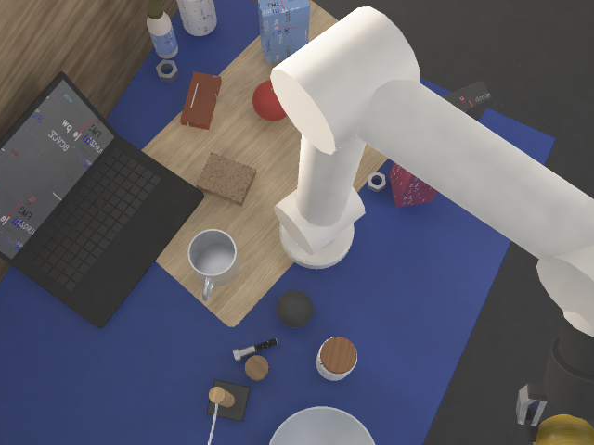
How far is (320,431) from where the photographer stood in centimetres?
117.8

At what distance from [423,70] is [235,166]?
1.076 meters

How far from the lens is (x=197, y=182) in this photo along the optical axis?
1.288 metres

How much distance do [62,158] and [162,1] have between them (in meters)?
0.501

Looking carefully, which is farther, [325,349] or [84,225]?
[84,225]

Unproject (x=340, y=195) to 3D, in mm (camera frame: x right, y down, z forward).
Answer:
(60, -38, 954)

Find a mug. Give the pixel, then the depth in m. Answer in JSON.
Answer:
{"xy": [213, 259], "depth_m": 1.266}

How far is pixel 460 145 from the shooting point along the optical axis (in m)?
0.665

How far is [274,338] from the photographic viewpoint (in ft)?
3.994

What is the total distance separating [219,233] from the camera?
1204 mm

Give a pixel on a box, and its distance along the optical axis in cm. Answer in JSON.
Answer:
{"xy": [225, 179], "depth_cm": 129.0}

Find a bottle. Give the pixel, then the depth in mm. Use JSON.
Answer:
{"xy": [161, 31], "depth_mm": 1299}

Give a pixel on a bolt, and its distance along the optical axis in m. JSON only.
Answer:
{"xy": [252, 349], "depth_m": 1.205}

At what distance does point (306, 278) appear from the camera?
1263 millimetres

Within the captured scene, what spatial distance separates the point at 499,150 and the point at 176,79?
86.2 centimetres

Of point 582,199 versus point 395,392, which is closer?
point 582,199

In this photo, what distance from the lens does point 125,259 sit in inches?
49.47

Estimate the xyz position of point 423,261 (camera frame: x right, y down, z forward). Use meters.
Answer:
(0.235, 0.073, 1.274)

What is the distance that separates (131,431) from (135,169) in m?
0.478

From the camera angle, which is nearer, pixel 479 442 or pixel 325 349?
pixel 325 349

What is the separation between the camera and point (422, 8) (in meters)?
2.231
